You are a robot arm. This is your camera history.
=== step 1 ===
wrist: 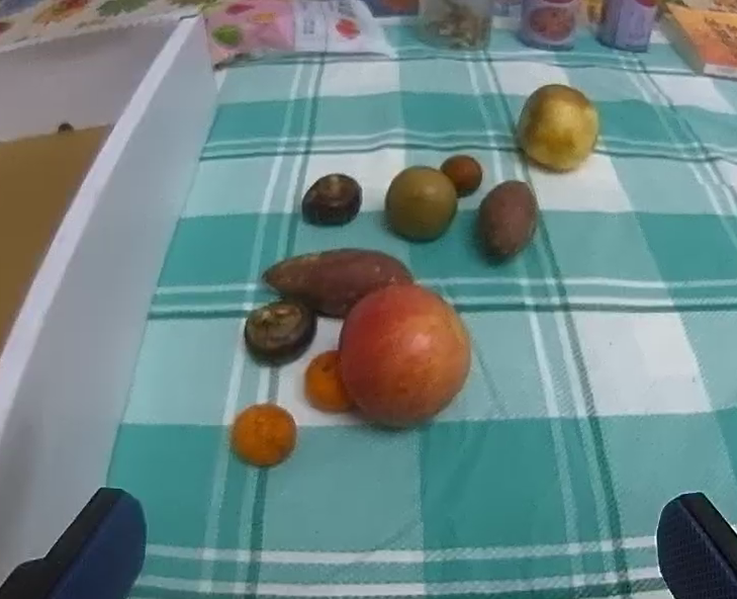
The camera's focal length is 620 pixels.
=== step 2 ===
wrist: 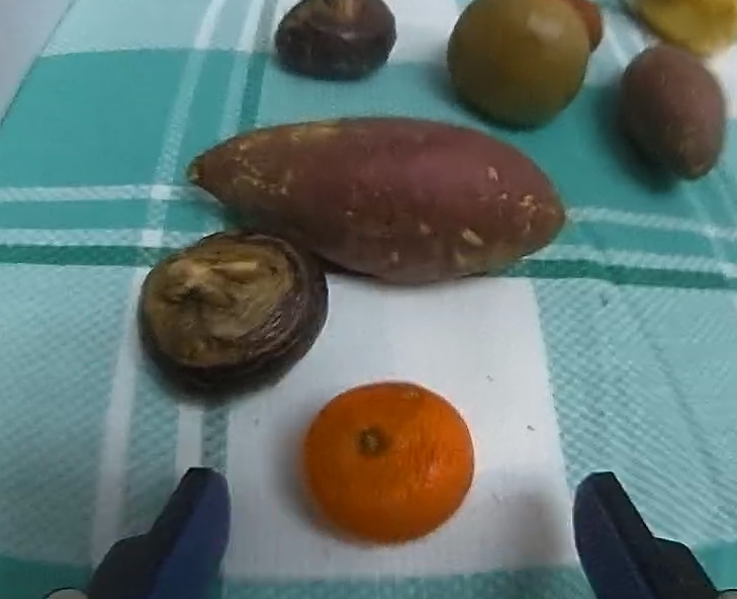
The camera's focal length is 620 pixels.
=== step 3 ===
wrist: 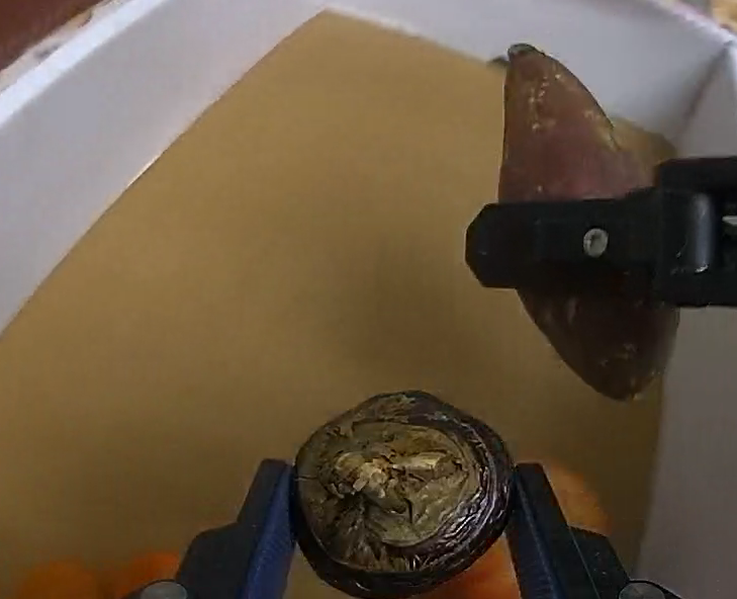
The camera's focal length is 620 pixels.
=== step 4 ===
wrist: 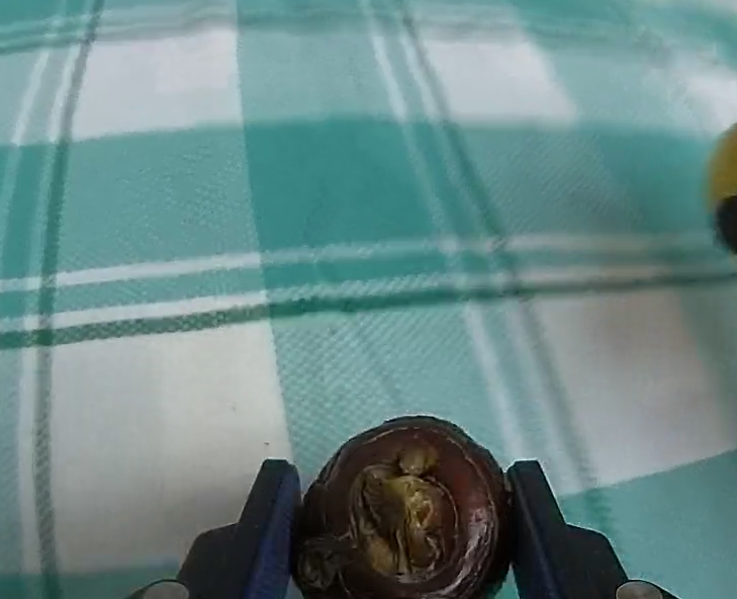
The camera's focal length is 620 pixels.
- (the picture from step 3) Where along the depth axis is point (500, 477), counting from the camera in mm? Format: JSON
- {"estimate_mm": 106}
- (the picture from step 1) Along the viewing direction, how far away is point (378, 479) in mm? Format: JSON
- {"estimate_mm": 298}
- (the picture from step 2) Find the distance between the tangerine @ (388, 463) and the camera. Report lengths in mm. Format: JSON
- {"estimate_mm": 109}
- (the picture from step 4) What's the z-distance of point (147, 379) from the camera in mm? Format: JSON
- {"estimate_mm": 191}
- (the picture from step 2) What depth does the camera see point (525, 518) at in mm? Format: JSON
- {"estimate_mm": 127}
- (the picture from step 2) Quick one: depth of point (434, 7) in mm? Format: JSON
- {"estimate_mm": 246}
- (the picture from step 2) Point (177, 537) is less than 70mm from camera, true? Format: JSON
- {"estimate": false}
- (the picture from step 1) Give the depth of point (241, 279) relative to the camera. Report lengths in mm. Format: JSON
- {"estimate_mm": 399}
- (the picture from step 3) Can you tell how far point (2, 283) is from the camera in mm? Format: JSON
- {"estimate_mm": 235}
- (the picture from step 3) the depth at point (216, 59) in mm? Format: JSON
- {"estimate_mm": 335}
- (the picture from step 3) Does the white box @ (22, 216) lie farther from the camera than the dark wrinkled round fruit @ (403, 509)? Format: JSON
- {"estimate": true}
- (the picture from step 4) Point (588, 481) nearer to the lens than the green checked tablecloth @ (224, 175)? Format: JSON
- {"estimate": true}
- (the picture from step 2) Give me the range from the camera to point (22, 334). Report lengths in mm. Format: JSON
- {"estimate_mm": 139}
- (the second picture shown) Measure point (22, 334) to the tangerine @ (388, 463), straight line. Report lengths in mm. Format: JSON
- {"estimate_mm": 97}
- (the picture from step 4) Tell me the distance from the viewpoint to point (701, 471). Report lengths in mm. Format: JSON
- {"estimate_mm": 202}
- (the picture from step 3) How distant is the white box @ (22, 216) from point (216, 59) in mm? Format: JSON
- {"estimate_mm": 157}
